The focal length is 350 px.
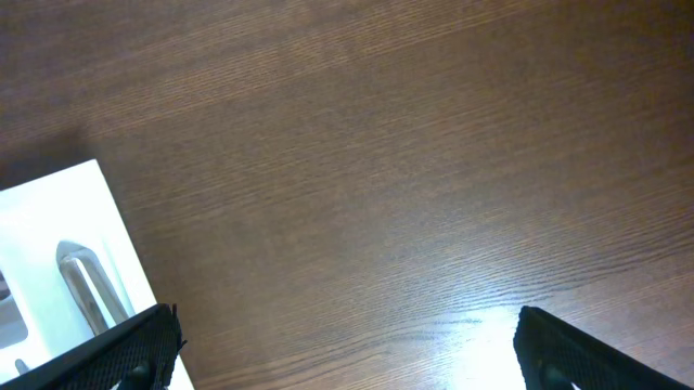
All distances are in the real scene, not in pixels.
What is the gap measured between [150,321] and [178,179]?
0.257 metres

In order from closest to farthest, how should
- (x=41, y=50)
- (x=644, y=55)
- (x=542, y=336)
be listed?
1. (x=542, y=336)
2. (x=41, y=50)
3. (x=644, y=55)

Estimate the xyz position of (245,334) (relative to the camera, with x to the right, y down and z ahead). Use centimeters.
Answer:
(-9.1, 13.1, 32.5)

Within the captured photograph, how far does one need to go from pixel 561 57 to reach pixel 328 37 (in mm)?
225

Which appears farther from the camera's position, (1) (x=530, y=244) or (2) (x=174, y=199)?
(1) (x=530, y=244)

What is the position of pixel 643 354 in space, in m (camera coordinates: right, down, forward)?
(0.308, 0.166, 0.359)

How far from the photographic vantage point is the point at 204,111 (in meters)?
0.312

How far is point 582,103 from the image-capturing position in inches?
13.37

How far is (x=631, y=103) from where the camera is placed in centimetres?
34.4

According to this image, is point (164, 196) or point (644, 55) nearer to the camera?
point (164, 196)

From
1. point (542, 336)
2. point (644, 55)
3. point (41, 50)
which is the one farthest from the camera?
point (644, 55)

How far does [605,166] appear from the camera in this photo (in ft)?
1.131

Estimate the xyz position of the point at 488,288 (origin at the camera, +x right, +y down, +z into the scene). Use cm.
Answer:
(14.1, 9.3, 34.1)

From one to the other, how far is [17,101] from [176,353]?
13.21 inches

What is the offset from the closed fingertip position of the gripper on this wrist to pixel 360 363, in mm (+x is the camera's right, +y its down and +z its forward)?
(16, 128, 240)

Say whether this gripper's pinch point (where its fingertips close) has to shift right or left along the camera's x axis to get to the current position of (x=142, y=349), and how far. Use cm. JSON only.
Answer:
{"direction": "left", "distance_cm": 4.5}

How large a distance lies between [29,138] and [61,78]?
58mm

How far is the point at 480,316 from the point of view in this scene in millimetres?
342

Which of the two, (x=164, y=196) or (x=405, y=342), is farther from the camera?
(x=405, y=342)

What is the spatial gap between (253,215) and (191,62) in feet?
0.479

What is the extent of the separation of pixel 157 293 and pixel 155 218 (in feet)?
0.224

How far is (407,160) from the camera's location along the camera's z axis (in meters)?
0.329

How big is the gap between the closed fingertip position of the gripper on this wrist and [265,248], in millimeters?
239

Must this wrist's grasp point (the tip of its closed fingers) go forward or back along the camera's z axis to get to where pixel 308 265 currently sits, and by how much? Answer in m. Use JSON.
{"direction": "forward", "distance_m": 0.232}

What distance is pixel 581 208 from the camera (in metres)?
0.345

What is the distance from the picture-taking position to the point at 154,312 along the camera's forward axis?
8.5 centimetres

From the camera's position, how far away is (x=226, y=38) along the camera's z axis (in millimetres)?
311
